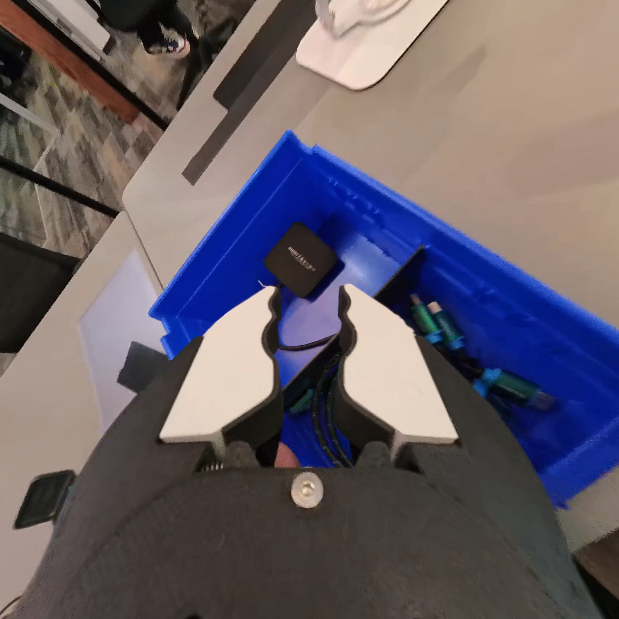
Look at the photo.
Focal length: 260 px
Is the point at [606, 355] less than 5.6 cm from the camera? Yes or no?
No.
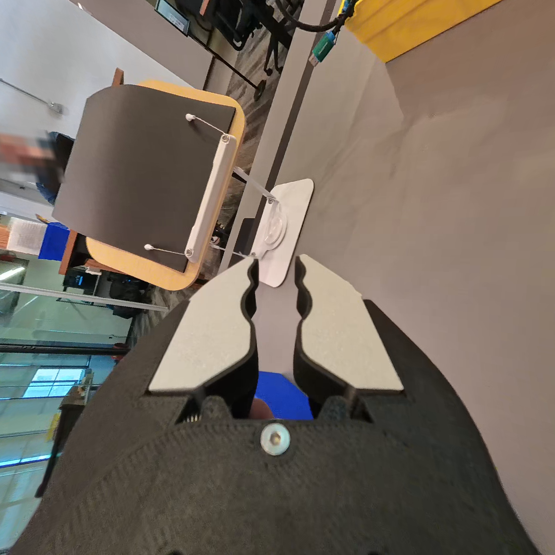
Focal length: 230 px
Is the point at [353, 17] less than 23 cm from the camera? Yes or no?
No.
